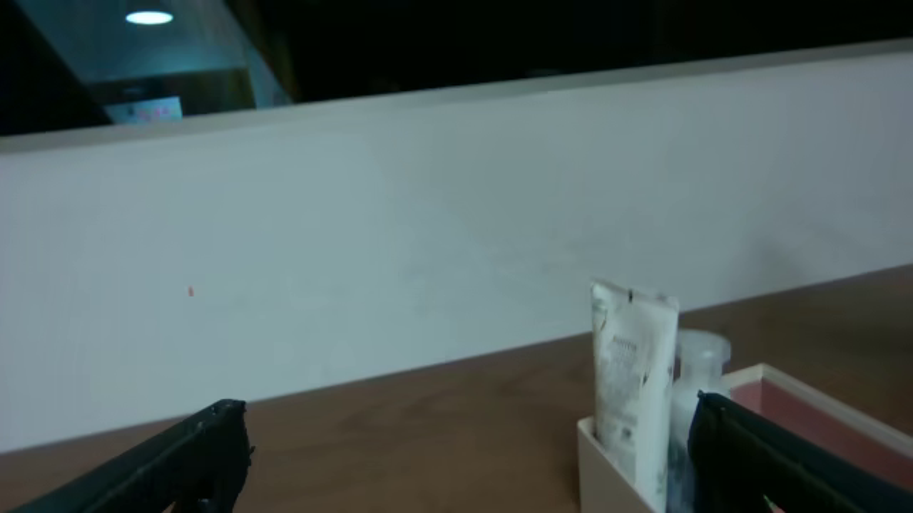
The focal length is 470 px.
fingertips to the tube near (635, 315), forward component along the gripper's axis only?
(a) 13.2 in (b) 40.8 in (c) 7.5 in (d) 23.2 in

c

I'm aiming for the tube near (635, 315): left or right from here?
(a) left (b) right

b

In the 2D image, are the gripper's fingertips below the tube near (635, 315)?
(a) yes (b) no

a

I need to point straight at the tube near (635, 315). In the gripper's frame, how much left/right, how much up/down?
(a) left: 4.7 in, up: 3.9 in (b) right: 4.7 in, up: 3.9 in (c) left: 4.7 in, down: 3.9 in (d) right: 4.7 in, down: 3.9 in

d

